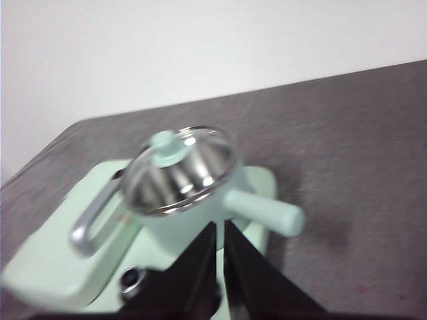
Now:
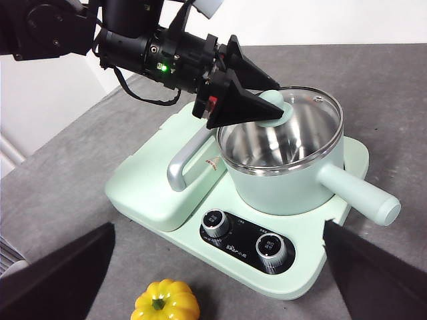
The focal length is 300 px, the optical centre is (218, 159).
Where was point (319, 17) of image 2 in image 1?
[213, 72]
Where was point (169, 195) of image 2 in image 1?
[77, 266]
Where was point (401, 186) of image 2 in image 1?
[310, 201]
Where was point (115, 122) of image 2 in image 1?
[19, 205]
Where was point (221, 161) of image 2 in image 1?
[133, 215]
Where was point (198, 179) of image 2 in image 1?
[110, 240]
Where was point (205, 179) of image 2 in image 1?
[119, 239]
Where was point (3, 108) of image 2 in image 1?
out of view
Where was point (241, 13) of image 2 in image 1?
[142, 79]
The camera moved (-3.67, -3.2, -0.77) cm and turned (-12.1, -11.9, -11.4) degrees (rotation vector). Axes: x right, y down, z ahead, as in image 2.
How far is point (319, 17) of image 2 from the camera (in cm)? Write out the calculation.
Match in image 1: (213, 72)
Lens distortion: small
Without the rotation = (213, 72) rotated by (12.1, 11.9, 11.4) degrees = (305, 2)
Parallax in y = 2 − 17 = -15 px
Pixels from centre = 2 − 159 = -157 px
Depth = (focal length × move down − pixels from centre × move ahead) / parallax = (300 × (-3.2) − (-157) × (-0.77)) / (-15) = (-960 − 120.89) / (-15) = -1080.89 / (-15) = 72.1 cm
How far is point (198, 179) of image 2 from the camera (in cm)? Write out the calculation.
Match in image 1: (110, 240)
Lens distortion: small
Without the rotation = (110, 240) rotated by (12.1, 11.9, 11.4) degrees = (172, 157)
Parallax in x = 172 − 198 = -26 px
Pixels from centre = 172 − 218 = -46 px
Depth = (focal length × move right − pixels from centre × move ahead) / parallax = (300 × (-3.67) − (-46) × (-0.77)) / (-26) = (-1101 − 35.42) / (-26) = -1136.42 / (-26) = 43.7 cm
